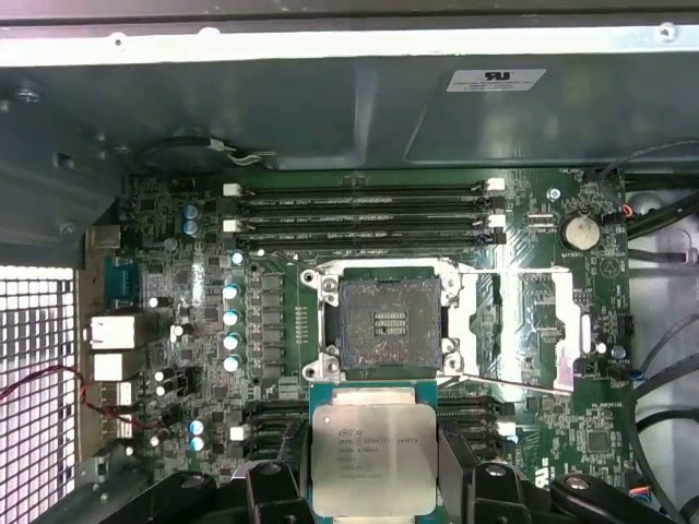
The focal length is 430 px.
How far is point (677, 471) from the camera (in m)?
0.265
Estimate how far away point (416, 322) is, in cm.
25.2
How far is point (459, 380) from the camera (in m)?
0.252
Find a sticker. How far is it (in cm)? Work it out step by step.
Pixel: (470, 81)
Edges: (451, 80), (537, 80)
Size in pixels = 537 - 451 = 86 px
Physical size ≈ 3.0 cm
Depth = focal length · physical size / size in pixels = 430 · 3.0 / 86 = 15.0 cm
